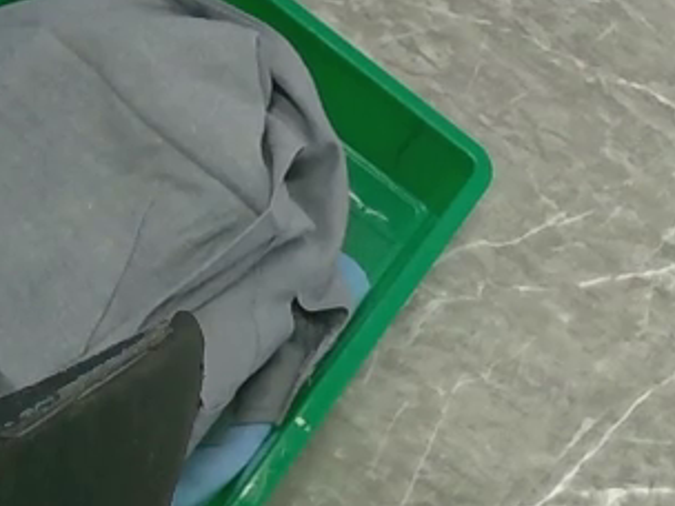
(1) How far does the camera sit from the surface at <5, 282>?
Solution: 330 mm
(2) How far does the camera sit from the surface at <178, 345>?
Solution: 146 mm
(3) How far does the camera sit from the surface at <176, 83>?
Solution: 348 mm
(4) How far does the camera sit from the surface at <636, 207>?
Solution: 568 mm
